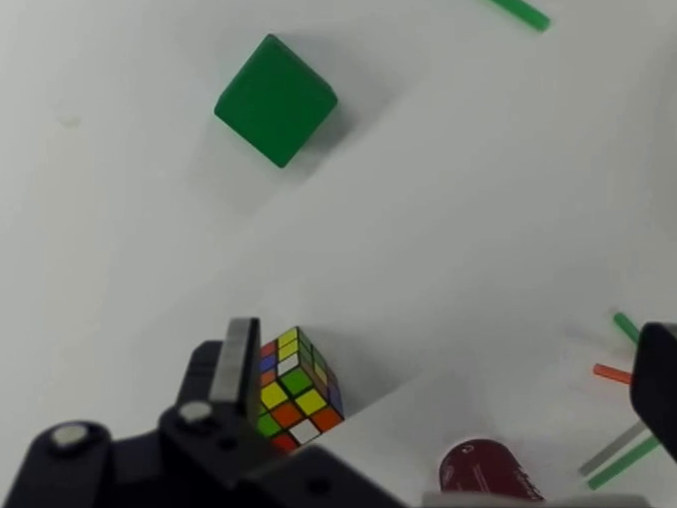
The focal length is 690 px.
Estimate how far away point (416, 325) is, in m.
0.48
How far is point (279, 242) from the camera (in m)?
0.45
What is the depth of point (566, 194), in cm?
45.0
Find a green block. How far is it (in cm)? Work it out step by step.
Position in the image: (275, 102)
Edge pixels: (239, 70), (313, 132)
Size in the image = sqrt((313 - 239)**2 + (132 - 70)**2) = 97 px
Physical size ~ 5.1 cm
Depth = focal length * physical size / size in the image = 690 * 5.1 / 97 = 36.3 cm
